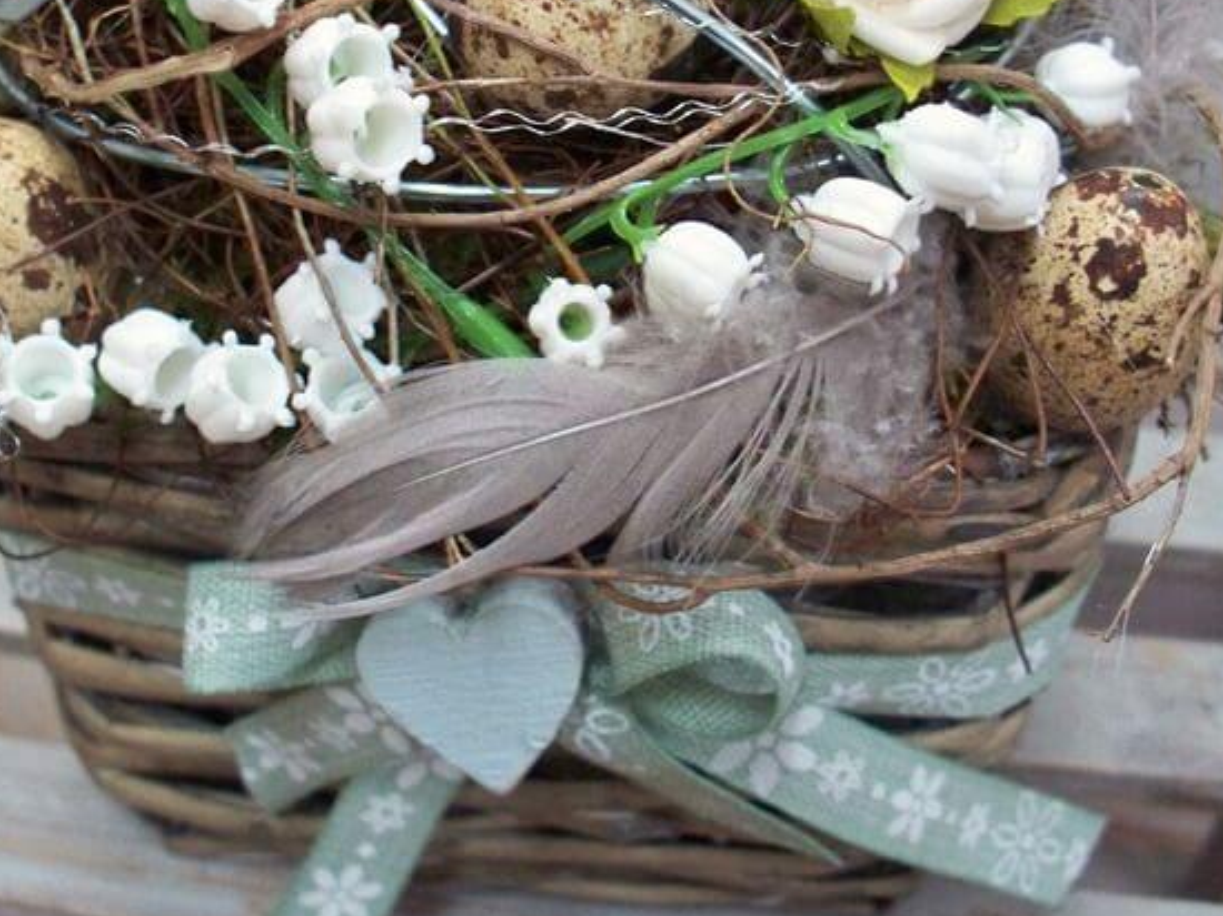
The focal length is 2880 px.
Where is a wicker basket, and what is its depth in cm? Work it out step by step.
Position in the image: (563, 792)
Opposite edges: (47, 668), (1017, 712)
Size in the image = √((1017 - 47)² + (712 - 668)²) = 971 px
Real size ≈ 13.8 cm
Distance from the camera = focal length · real size / size in the image = 2880 · 13.8 / 971 = 40.9 cm
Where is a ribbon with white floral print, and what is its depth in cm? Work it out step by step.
Position in the image: (625, 719)
Opposite edges: (21, 594), (1097, 825)
Size in the image = √((1097 - 21)² + (825 - 594)²) = 1101 px
Real size ≈ 15.2 cm
Distance from the camera = focal length · real size / size in the image = 2880 · 15.2 / 1101 = 39.8 cm
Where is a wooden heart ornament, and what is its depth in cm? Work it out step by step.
Position in the image: (479, 676)
Opposite edges: (359, 672), (579, 679)
Size in the image = √((579 - 359)² + (679 - 672)²) = 220 px
Real size ≈ 2.9 cm
Distance from the camera = focal length · real size / size in the image = 2880 · 2.9 / 220 = 38.0 cm
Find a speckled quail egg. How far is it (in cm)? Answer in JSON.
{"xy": [585, 1], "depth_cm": 36.3}
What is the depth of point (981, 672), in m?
0.395
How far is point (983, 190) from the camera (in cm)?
35.6
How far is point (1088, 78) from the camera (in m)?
0.382
